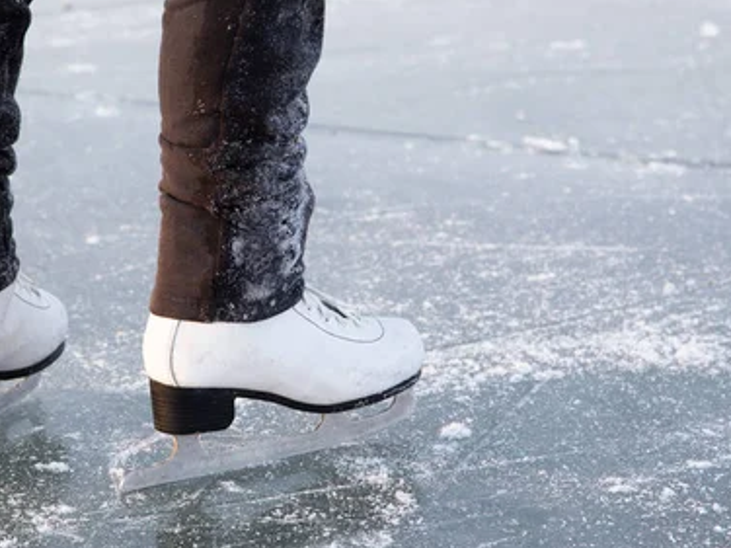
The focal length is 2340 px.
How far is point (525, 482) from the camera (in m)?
2.098
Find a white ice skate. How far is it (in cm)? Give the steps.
Position in the image: (275, 373)
Endpoints: (154, 412), (420, 350)
Apparent size = √((420 - 154)² + (412 - 350)²) = 273 px
Physical size ≈ 24.7 cm
Depth = focal length × physical size / apparent size = 2340 × 24.7 / 273 = 211.7 cm
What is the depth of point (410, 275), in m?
2.672
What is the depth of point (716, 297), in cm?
256.4
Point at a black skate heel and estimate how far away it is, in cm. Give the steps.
Position in the image: (190, 410)
Endpoints: (154, 406), (232, 412)
Apparent size = √((232 - 154)² + (412 - 406)²) = 78 px
Physical size ≈ 7.0 cm
Depth = focal length × physical size / apparent size = 2340 × 7.0 / 78 = 210.0 cm
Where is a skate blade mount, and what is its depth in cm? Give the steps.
Position in the image: (262, 451)
Endpoints: (117, 482), (410, 412)
Apparent size = √((410 - 117)² + (482 - 412)²) = 301 px
Physical size ≈ 27.7 cm
Depth = focal length × physical size / apparent size = 2340 × 27.7 / 301 = 215.3 cm
